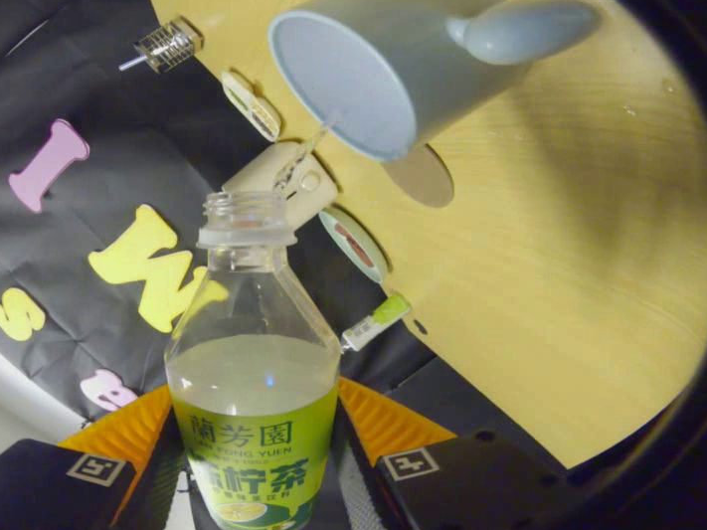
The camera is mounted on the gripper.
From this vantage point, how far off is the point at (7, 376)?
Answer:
0.706m
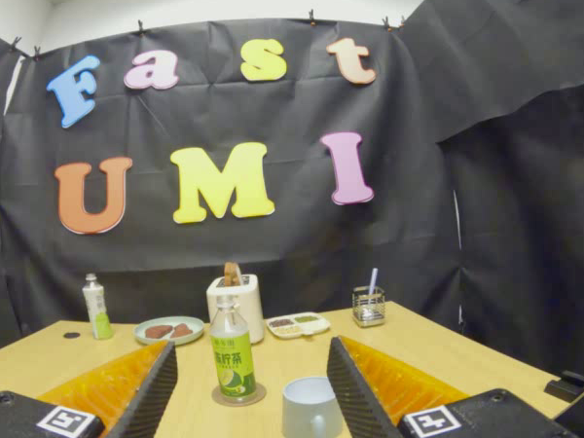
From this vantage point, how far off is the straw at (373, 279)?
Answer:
0.828m
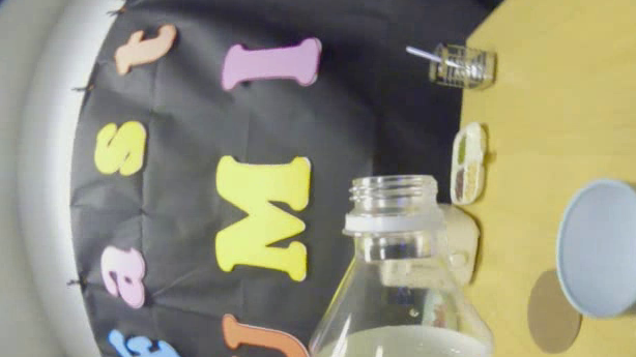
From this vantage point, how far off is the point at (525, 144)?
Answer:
0.416m
